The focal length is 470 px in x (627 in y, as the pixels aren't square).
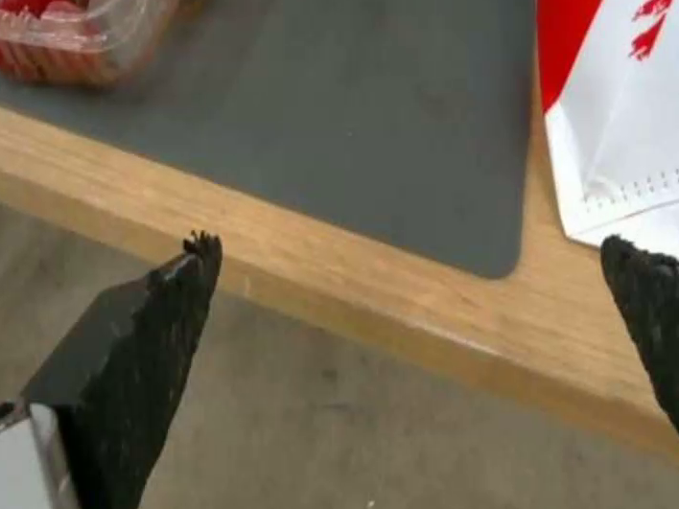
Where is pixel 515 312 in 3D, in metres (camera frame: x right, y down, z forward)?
(0.072, 0.018, 0.185)

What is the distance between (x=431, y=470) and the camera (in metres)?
0.927

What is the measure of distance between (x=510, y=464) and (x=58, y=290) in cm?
99.5

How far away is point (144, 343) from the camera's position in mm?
86

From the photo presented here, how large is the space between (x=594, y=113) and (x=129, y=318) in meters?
0.175

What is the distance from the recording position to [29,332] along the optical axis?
995mm

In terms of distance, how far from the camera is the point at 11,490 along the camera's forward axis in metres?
0.061

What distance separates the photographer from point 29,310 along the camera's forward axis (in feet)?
3.337

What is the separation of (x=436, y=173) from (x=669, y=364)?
0.137 m

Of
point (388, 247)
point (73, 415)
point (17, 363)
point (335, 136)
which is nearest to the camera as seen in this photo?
point (73, 415)

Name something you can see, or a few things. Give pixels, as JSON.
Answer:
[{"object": "food box", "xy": [78, 5]}]

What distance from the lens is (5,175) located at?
0.212 meters

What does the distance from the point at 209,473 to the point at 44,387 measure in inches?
35.03

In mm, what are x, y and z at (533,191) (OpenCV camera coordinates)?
(94, -23, 217)

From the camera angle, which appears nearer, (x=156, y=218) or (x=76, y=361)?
(x=76, y=361)

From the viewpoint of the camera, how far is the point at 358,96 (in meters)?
0.243

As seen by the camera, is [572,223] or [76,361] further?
[572,223]

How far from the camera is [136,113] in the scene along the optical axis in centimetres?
22.9
